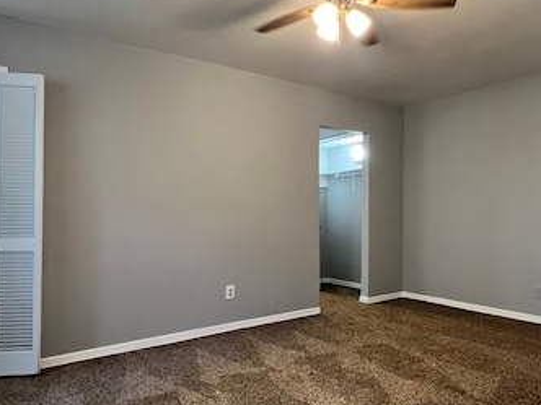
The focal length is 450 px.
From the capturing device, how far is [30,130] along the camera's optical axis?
342 centimetres

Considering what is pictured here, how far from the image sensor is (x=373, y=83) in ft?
15.0

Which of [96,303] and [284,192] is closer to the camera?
[96,303]

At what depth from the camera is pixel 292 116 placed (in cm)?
467

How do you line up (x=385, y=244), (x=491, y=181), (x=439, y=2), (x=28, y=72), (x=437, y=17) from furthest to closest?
(x=385, y=244) > (x=491, y=181) > (x=28, y=72) > (x=437, y=17) > (x=439, y=2)

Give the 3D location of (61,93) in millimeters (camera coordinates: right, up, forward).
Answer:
(-1493, 807, 3703)

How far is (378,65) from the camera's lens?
400 centimetres

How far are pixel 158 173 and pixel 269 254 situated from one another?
130 centimetres

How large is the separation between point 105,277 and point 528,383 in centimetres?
321

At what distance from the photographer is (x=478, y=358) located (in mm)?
3102

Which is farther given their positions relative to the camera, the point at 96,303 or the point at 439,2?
the point at 96,303

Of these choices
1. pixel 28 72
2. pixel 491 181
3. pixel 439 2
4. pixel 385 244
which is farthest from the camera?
pixel 385 244

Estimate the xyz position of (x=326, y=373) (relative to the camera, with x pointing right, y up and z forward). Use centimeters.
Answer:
(40, -118, 303)

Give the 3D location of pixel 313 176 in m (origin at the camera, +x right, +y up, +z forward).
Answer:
(0.49, 0.28, 4.76)

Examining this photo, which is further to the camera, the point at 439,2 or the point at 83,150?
the point at 83,150

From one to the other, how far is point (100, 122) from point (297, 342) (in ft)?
7.77

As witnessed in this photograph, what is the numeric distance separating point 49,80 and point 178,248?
5.19 feet

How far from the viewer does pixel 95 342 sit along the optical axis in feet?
12.3

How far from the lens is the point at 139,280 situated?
3943 millimetres

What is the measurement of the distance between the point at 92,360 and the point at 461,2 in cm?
368

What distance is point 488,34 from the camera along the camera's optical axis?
3148 millimetres

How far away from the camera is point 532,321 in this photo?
3.99 m

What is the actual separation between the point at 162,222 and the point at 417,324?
2546mm
